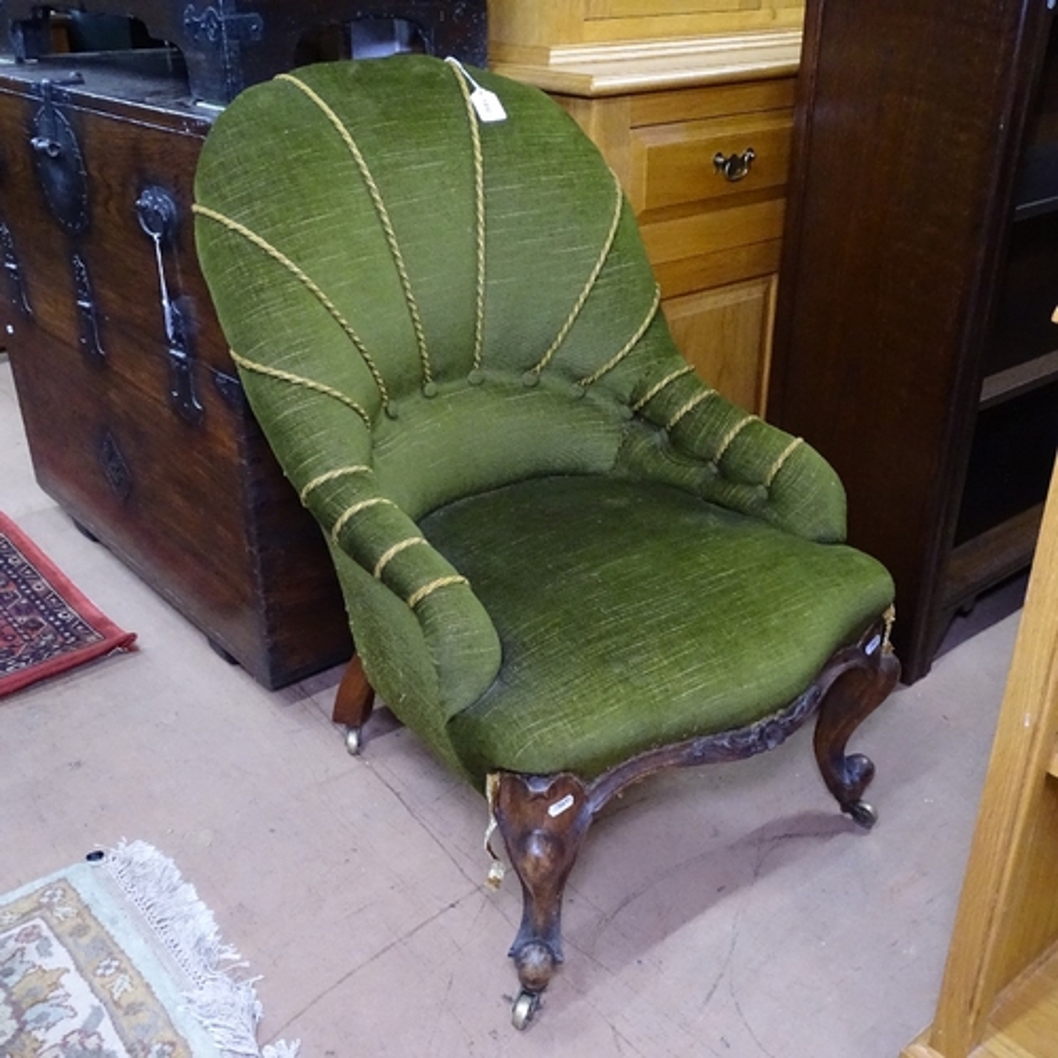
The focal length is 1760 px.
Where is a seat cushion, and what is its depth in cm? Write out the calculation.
Pixel: (637, 616)
Opposite edges: (498, 625), (891, 599)
Apparent size = √((891 − 498)² + (625 − 599)²) = 394 px
True size ≈ 45.9 cm
Distance = focal length × true size / apparent size = 1760 × 45.9 / 394 = 205.0 cm
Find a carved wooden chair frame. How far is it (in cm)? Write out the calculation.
Pixel: (572, 800)
Opposite edges: (504, 843), (898, 678)
Apparent size = √((898 − 504)² + (843 − 678)²) = 427 px
True size ≈ 48.9 cm
Distance = focal length × true size / apparent size = 1760 × 48.9 / 427 = 201.6 cm
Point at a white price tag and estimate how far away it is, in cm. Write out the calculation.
Pixel: (481, 98)
Opposite edges: (449, 56), (500, 119)
Apparent size = √((500 − 449)² + (119 − 56)²) = 81 px
True size ≈ 10.4 cm
Distance = focal length × true size / apparent size = 1760 × 10.4 / 81 = 226.0 cm
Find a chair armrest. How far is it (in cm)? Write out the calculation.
Pixel: (377, 549)
Opposite edges: (242, 358), (466, 705)
Apparent size = √((466 − 242)² + (705 − 358)²) = 413 px
True size ≈ 47.8 cm
Distance = focal length × true size / apparent size = 1760 × 47.8 / 413 = 203.7 cm
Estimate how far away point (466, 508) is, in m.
2.291
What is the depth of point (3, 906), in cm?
220.6
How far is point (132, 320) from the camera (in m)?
2.579
